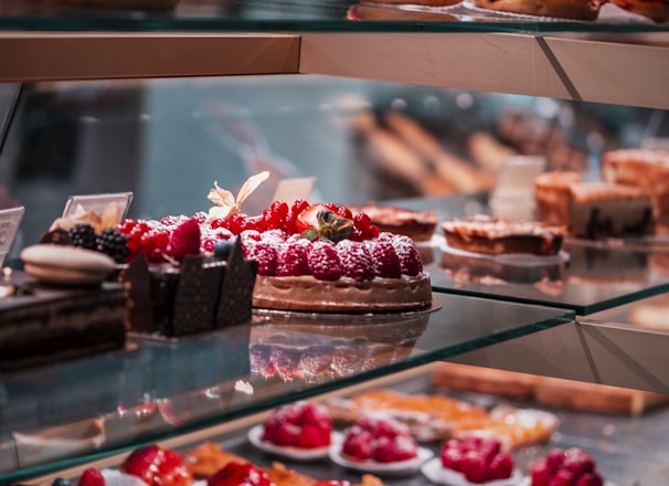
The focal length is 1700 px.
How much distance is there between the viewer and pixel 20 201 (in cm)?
555

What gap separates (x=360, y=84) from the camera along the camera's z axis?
8.07 m

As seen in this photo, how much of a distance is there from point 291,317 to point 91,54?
0.49 meters

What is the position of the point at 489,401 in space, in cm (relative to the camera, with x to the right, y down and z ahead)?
(54, 55, 587)

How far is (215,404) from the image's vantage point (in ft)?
5.98

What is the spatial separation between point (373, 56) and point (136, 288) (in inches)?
45.8

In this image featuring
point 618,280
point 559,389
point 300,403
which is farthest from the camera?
point 559,389

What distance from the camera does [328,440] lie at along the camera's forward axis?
4.81 meters

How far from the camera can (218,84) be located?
6.68m

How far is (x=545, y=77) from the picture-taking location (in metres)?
2.91

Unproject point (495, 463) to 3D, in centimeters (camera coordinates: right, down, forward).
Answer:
(44, 61, 470)

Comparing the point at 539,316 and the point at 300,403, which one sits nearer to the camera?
the point at 539,316

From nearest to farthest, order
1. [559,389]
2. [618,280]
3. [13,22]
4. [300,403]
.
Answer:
1. [13,22]
2. [618,280]
3. [300,403]
4. [559,389]

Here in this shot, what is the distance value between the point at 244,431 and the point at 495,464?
28.0 inches

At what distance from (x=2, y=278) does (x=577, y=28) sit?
1070 millimetres

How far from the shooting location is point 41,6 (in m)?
1.67

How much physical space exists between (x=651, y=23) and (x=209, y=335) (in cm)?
108

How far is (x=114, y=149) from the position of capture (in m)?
6.06

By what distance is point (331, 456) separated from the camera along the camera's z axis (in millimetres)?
4711

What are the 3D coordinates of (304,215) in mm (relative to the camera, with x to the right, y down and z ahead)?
(-48, -43, 2698)

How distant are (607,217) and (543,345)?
1898 mm

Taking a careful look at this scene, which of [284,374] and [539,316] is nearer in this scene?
[284,374]

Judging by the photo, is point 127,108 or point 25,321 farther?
point 127,108
